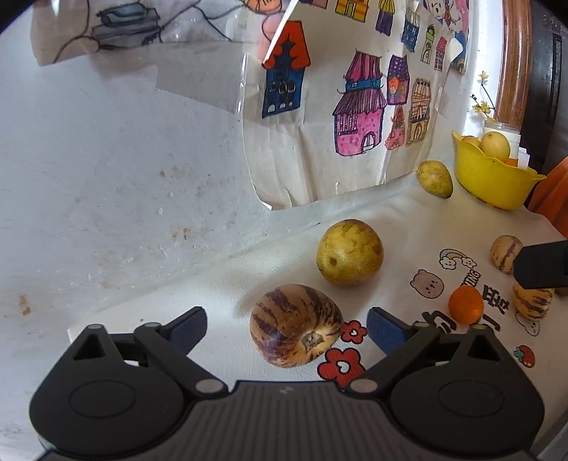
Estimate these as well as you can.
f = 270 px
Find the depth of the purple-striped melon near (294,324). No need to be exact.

13 cm

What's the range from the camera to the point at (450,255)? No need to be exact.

26 cm

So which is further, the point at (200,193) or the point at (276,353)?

the point at (200,193)

